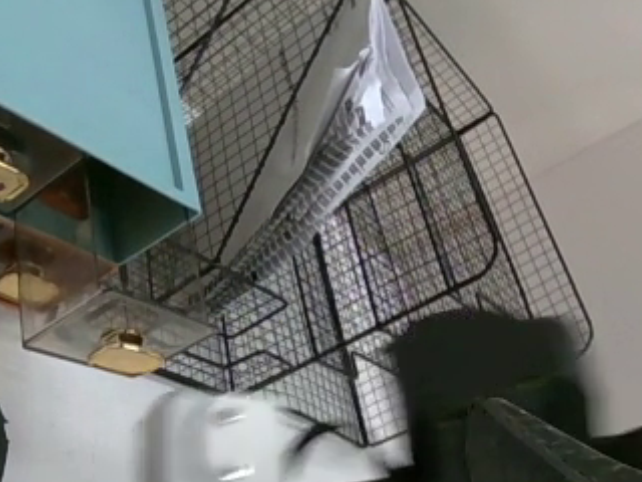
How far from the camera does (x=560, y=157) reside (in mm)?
1076

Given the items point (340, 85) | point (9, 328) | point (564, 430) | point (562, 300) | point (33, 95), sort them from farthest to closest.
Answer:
point (562, 300) > point (340, 85) > point (9, 328) > point (33, 95) > point (564, 430)

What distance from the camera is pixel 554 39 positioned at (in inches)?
35.77

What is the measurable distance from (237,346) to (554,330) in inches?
17.48

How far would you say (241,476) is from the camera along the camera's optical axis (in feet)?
0.800

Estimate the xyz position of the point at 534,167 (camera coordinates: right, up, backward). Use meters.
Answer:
(0.282, 0.094, -1.085)

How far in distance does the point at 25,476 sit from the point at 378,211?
0.668 meters

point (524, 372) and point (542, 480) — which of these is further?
point (524, 372)

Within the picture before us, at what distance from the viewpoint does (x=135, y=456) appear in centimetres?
51.7

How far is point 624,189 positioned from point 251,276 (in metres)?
0.605

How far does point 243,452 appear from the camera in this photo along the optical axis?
0.818ft

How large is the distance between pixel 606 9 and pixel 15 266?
706mm

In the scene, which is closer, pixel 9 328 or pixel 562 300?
pixel 9 328

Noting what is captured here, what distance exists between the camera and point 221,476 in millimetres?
240

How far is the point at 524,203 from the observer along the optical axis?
1088 mm

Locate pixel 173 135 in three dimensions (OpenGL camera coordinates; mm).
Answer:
(-87, 61, -466)

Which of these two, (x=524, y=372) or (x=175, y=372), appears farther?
(x=175, y=372)

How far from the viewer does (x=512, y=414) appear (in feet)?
0.430

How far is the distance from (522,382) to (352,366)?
2.002 ft

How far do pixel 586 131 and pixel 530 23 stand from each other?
0.722 feet

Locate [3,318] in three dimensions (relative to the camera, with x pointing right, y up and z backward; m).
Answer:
(-0.201, -0.048, -0.479)

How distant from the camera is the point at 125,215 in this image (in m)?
0.478

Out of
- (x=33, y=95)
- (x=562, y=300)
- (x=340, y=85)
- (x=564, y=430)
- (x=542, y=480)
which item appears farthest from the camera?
(x=562, y=300)
